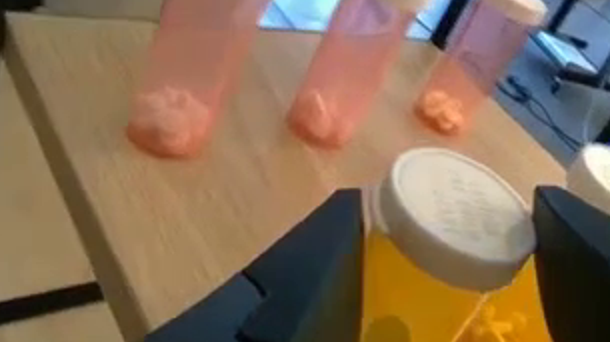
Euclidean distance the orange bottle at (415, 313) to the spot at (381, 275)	0.008m
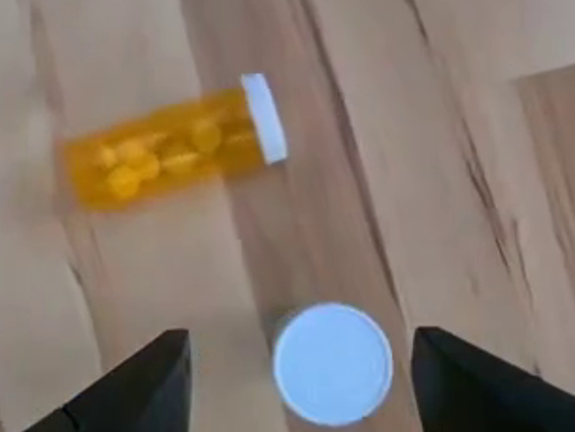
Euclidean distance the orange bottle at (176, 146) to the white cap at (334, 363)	0.088m
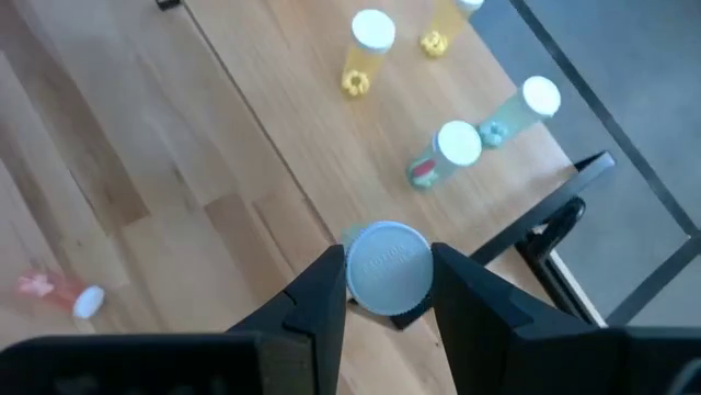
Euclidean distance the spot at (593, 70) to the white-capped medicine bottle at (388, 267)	1.904m
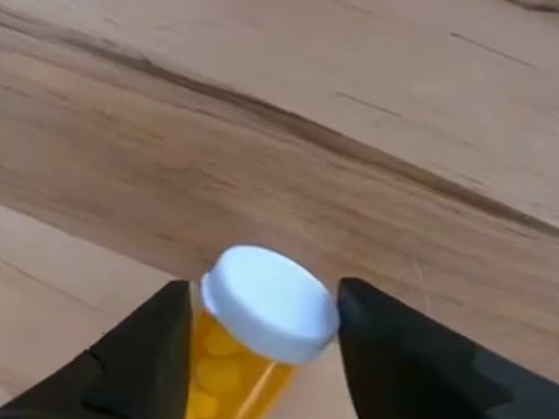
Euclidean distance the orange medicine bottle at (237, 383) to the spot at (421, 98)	0.066m
